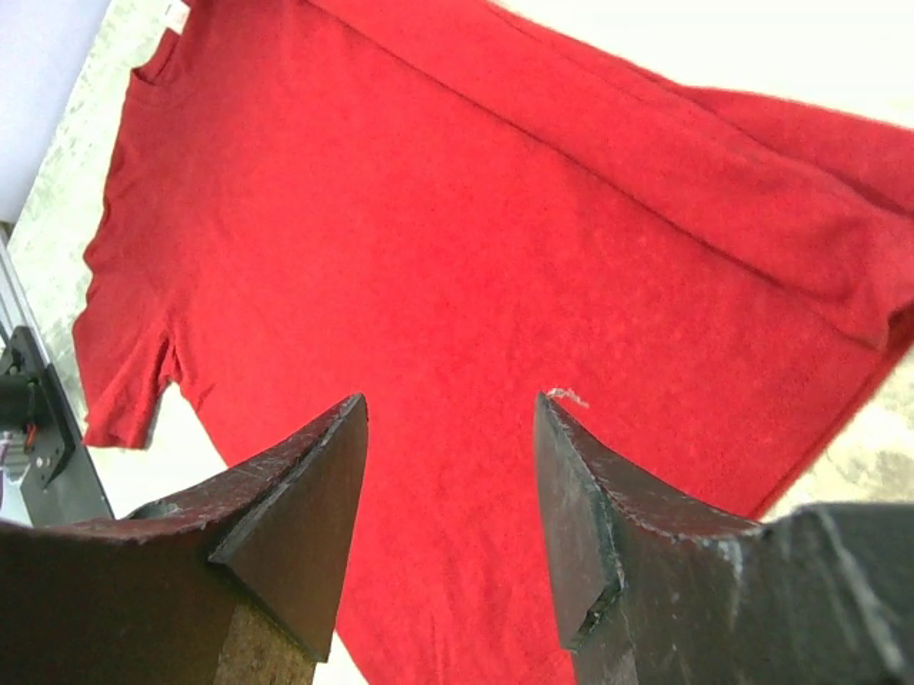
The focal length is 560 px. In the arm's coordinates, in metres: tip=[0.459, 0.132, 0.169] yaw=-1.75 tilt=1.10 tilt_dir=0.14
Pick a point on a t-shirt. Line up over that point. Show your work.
T-shirt: pixel (439, 210)
Spot straight below the gripper: (620, 411)
Offset right in the image ≈ -0.108 m
Offset up in the image ≈ 0.124 m
Image right, in the arm's axes = (cos(yaw), sin(yaw)) = (cos(-1.75), sin(-1.75)) = (-0.178, -0.984)
Image up, in the arm's axes = (-sin(yaw), cos(yaw)) = (0.984, -0.178)
Move = offset right × image right + offset up × image up = -0.108 × (-0.178, -0.984) + 0.124 × (0.984, -0.178) = (0.141, 0.084) m
Target = tip + move = (0.459, 0.132) + (0.141, 0.084) = (0.600, 0.216) m
Distance to move = √(0.141² + 0.084²) = 0.164 m
Lined up already (within 0.02 m)? 0.164 ≥ 0.02, so no
